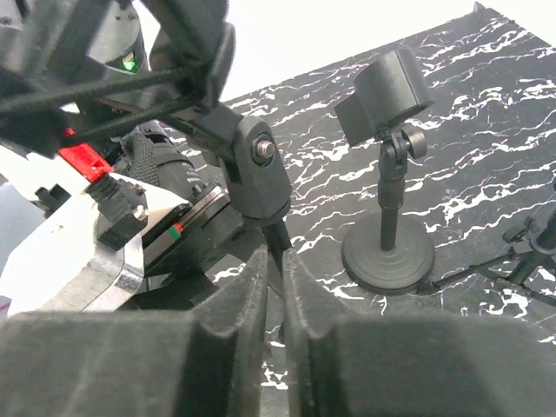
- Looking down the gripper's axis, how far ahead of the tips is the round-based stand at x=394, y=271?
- ~12.1 centimeters
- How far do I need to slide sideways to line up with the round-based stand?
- right by 13.5 centimeters
